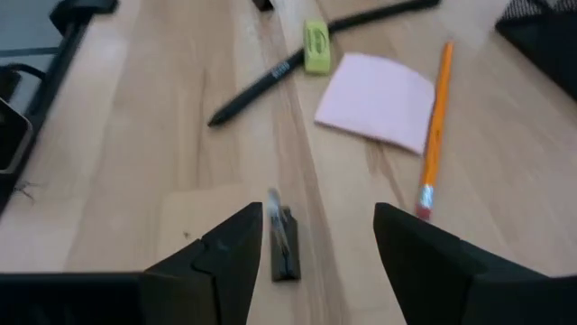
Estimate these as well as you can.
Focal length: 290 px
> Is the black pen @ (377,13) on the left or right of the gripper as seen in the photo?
Right.
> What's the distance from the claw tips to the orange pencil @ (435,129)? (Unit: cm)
13.0 cm.
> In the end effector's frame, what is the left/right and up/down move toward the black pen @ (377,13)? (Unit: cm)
7.3 cm to the right, 9.2 cm up.
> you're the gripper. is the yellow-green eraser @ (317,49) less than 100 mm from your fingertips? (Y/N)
N.
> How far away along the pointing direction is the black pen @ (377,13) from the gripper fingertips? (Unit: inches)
8.4 in.
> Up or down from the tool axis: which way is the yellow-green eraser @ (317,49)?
Up.
